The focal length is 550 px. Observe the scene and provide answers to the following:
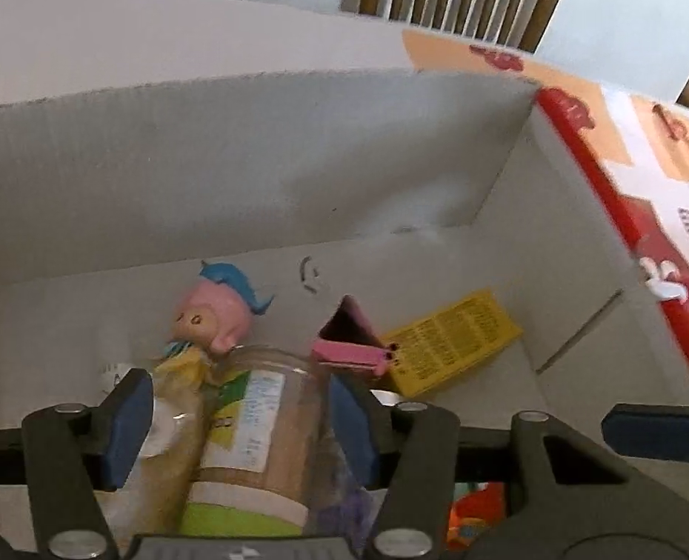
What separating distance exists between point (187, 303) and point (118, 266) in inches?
2.13

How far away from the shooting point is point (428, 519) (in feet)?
0.224

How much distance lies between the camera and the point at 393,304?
287mm

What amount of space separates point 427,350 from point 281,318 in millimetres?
73

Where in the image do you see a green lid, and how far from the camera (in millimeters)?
(240,521), 174 millimeters

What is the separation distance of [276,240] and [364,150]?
6.8 centimetres

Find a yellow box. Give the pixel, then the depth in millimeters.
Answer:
[452, 341], 247 millimeters

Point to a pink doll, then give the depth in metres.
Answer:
(215, 322), 0.227 metres

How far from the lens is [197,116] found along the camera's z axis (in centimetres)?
20.6

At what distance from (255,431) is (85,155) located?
0.415 feet

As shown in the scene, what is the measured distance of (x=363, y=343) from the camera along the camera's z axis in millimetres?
222

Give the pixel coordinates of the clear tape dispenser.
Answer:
[155,467]

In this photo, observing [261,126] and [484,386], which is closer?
[261,126]

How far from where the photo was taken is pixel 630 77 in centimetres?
122.0

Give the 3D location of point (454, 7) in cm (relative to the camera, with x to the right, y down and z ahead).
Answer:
(25.3, -56.5, 106.0)

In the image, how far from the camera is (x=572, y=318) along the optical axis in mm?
251

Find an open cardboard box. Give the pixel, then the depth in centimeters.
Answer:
(233, 170), 23.6 centimeters

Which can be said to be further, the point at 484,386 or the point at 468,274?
the point at 468,274

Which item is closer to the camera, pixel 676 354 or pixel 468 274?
pixel 676 354

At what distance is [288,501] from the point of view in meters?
0.186

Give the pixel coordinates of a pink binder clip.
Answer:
(348, 341)

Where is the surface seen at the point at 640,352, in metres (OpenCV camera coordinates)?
(0.126, 0.031, 0.209)

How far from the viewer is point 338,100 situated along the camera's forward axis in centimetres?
22.3
